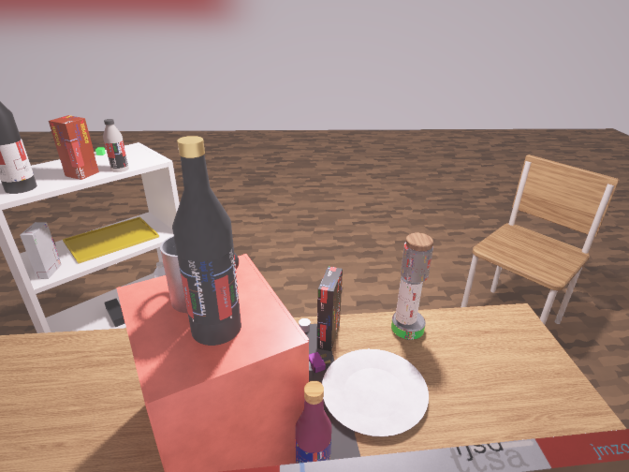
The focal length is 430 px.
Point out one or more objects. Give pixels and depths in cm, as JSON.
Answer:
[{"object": "bottle", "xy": [313, 427], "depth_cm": 67.6}, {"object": "can", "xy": [409, 330], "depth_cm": 105.5}, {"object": "jar", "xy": [416, 258], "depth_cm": 95.4}, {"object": "plate", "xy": [375, 392], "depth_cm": 92.8}]

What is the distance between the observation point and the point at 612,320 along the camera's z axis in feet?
7.597

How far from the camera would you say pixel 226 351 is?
637 millimetres

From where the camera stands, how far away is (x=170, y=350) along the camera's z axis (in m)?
0.639

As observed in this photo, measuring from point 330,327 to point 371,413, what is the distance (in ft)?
0.682

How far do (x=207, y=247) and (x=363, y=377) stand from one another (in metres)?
0.561

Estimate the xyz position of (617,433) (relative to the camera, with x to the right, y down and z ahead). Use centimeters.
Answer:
(20.1, 13.1, 27.7)

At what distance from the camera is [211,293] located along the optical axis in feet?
1.967

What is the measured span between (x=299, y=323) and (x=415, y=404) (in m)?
0.345

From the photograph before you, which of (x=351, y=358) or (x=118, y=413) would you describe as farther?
(x=351, y=358)

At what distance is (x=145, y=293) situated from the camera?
2.471 ft

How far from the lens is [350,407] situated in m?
0.894

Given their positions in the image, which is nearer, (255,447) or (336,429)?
(255,447)

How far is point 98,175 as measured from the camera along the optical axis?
152.0 cm

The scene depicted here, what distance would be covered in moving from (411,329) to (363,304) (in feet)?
4.535

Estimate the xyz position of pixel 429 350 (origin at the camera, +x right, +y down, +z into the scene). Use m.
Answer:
(0.281, 0.282, 1.041)

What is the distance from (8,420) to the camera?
0.883 metres

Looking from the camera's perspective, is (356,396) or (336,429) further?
(356,396)
